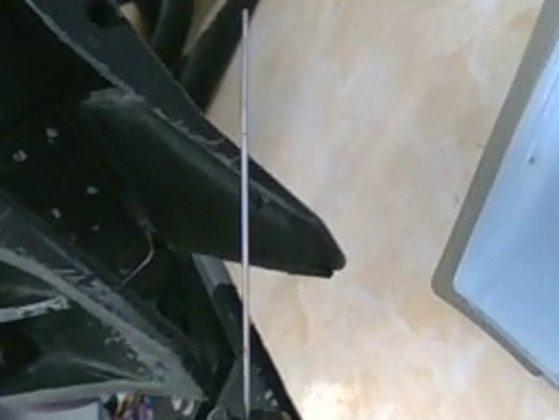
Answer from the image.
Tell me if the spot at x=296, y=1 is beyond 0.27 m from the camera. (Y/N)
Y.
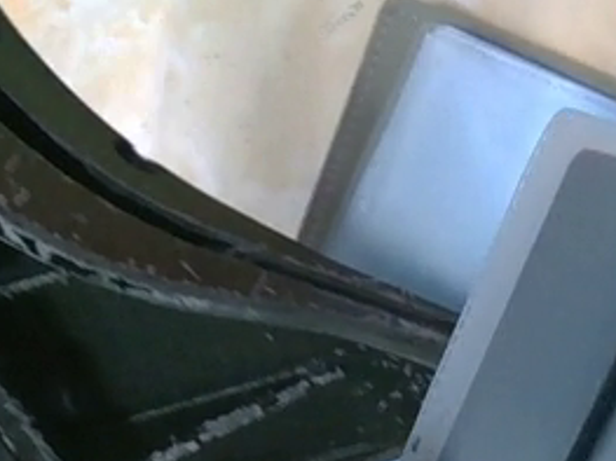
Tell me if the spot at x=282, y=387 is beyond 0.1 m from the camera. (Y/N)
Y.
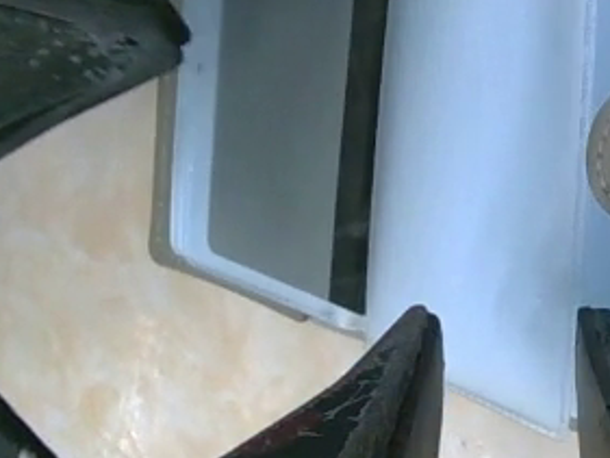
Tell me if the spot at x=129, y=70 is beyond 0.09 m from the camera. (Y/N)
Y.
